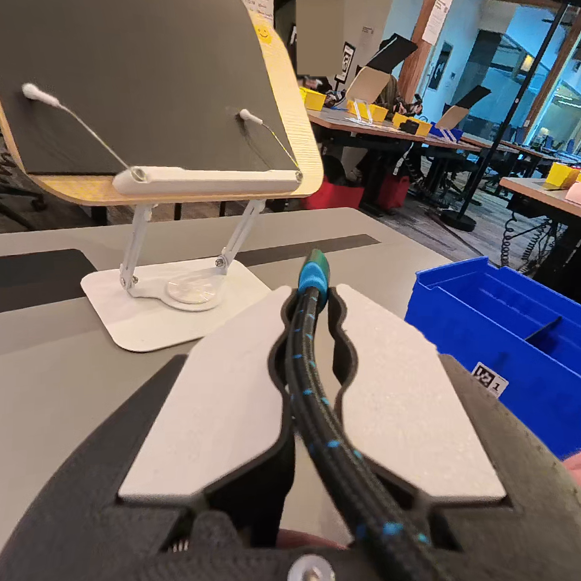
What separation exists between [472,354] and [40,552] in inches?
18.38

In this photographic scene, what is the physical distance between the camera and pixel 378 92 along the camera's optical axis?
2.823m

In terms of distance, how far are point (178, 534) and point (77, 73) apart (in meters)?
0.386

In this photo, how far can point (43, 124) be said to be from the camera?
311 millimetres

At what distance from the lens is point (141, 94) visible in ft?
1.215

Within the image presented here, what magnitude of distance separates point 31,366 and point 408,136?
304.2cm

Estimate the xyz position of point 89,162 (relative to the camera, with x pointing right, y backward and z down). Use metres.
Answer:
(-0.160, -0.323, -0.100)

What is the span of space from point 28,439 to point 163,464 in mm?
304

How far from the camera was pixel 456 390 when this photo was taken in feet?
0.259

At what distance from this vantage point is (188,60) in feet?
1.373

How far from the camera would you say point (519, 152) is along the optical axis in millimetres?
4785

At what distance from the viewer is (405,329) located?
0.329 ft

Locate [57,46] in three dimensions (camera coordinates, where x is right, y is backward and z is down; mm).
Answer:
(-186, -335, -194)

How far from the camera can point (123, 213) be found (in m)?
2.330

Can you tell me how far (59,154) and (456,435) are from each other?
346 millimetres

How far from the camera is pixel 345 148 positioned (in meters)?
3.453

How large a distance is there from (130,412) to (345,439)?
0.148 ft

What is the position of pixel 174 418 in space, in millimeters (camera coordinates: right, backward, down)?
(-23, -76, 27)
